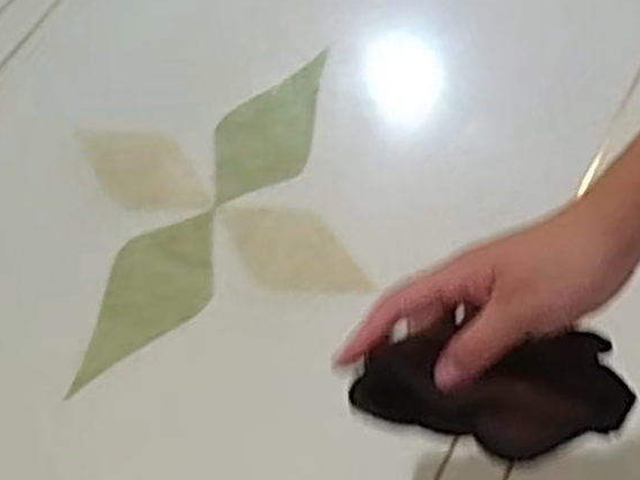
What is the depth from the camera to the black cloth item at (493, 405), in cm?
46.0
